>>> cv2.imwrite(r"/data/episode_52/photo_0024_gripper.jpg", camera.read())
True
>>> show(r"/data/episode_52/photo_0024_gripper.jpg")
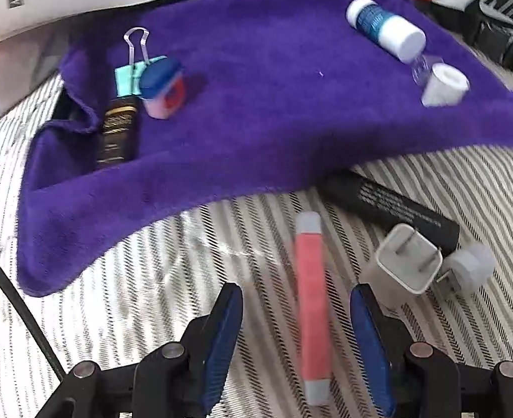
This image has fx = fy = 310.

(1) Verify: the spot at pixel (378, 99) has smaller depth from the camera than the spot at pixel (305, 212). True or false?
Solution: False
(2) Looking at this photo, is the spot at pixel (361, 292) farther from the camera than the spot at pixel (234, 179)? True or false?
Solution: False
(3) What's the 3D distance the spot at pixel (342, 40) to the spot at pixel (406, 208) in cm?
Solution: Best guess: 18.6 cm.
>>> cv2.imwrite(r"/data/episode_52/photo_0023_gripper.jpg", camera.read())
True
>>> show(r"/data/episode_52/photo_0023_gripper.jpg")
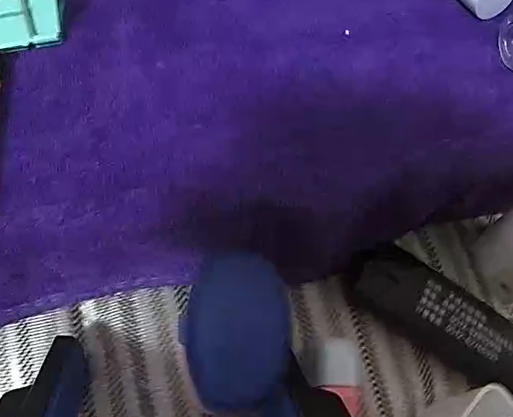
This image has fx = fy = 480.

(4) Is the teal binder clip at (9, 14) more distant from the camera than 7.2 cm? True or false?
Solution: True
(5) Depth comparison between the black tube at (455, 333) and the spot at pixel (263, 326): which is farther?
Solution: That's the black tube at (455, 333).
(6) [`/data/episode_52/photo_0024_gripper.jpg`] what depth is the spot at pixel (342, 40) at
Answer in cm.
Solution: Looks like 24.8 cm.
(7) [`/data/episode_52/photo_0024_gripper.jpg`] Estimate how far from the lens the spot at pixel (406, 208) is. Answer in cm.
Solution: 14.7 cm or so.
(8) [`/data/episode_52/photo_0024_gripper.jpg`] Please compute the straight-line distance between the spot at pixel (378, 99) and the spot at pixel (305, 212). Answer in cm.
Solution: About 11.7 cm apart.
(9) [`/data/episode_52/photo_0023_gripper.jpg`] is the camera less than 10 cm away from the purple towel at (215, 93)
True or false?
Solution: False
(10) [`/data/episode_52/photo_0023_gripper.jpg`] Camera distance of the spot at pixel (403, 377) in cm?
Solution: The depth is 12.8 cm.
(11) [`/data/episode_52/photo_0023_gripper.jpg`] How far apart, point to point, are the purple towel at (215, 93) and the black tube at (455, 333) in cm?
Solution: My estimate is 11.1 cm.
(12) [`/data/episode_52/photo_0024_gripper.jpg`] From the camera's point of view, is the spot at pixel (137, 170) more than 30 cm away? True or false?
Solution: False
